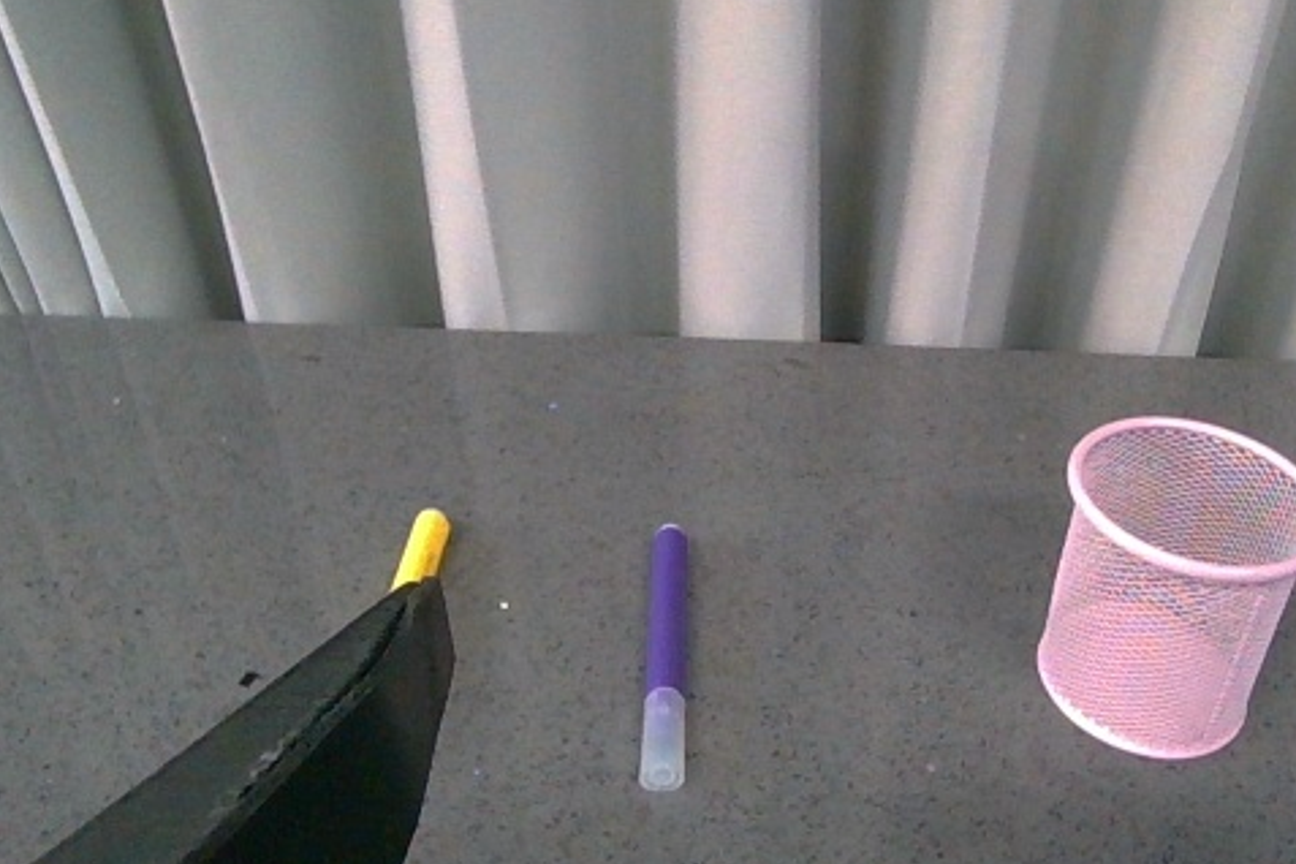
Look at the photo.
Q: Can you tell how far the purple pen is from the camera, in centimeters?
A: 42.5 cm.
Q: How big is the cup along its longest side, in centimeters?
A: 12.4 cm.
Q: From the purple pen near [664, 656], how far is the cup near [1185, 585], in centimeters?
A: 19.6 cm.
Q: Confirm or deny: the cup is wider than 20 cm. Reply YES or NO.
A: NO.
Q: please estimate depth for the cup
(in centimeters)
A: 35.1 cm.
